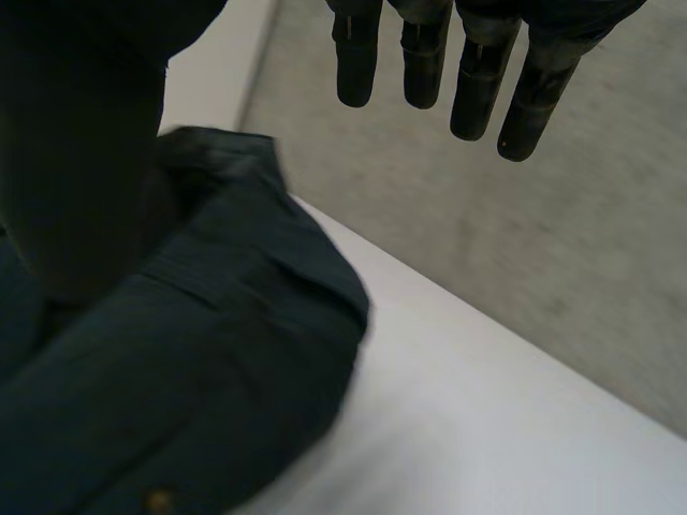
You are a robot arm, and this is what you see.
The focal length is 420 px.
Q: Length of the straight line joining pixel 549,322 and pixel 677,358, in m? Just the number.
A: 0.162
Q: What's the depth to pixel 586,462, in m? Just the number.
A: 0.430
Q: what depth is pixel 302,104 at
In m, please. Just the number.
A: 0.903
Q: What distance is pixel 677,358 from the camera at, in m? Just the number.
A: 0.566
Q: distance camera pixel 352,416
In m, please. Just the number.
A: 0.382
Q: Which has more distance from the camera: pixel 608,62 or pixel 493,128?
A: pixel 493,128
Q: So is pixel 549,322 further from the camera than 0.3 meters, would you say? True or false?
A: True.
